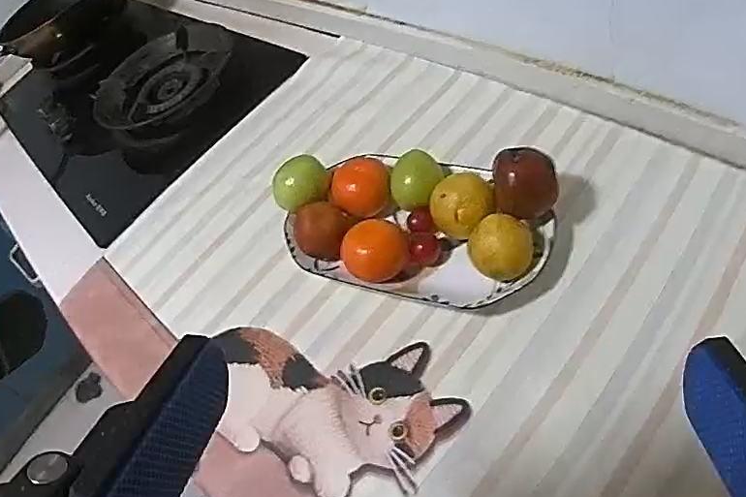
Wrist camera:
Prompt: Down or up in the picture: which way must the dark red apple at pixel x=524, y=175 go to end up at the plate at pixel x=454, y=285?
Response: down

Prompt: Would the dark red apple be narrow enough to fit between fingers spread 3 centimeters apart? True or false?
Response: false

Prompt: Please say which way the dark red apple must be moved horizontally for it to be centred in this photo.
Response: left

